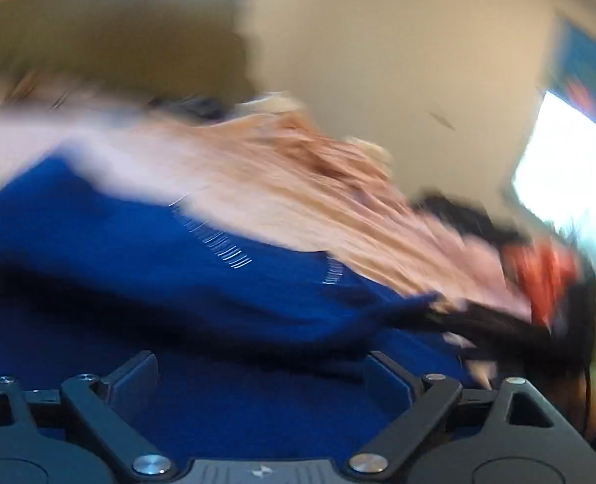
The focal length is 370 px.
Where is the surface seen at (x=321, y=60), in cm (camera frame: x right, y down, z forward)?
(19.0, -128.7, 241.1)

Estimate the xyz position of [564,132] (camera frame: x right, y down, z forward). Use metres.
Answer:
(1.799, -0.755, 1.924)

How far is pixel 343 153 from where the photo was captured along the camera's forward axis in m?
1.11

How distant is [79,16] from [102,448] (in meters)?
1.53

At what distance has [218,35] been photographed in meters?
1.74

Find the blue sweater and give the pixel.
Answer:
(177, 284)

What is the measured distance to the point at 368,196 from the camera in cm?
97.7

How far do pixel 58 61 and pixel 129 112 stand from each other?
43.4cm

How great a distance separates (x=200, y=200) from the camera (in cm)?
45.8

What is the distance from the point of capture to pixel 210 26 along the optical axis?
1649 millimetres

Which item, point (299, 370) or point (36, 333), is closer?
point (36, 333)

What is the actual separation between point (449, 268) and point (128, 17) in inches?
59.04

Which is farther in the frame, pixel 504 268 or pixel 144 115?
pixel 144 115

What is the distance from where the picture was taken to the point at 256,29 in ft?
6.68

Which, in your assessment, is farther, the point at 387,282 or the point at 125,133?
the point at 125,133

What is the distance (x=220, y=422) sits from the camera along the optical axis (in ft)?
0.51

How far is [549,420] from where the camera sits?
68mm

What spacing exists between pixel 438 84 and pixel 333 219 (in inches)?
78.56
